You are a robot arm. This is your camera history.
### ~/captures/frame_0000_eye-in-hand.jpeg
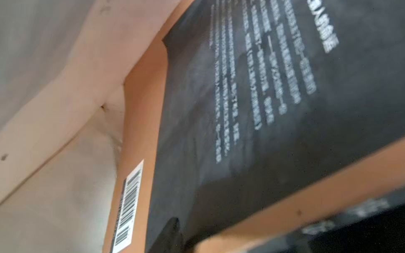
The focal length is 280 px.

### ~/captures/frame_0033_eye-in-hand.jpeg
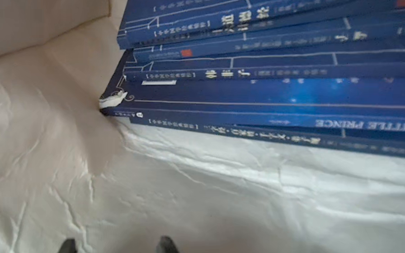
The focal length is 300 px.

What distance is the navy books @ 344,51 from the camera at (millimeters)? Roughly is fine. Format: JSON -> {"result_mm": 160}
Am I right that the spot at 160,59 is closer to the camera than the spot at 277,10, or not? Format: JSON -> {"result": false}
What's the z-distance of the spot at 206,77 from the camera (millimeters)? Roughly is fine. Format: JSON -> {"result_mm": 176}
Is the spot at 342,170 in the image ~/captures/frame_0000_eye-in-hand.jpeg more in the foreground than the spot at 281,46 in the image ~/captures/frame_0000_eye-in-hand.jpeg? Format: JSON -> {"result": true}
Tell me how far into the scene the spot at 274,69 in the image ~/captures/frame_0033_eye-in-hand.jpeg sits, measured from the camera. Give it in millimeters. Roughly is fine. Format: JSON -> {"result_mm": 167}
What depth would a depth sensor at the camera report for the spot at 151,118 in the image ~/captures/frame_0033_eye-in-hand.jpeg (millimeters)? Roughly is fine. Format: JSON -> {"result_mm": 172}
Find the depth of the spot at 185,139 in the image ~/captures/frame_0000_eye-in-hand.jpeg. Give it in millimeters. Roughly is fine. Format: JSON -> {"result_mm": 134}
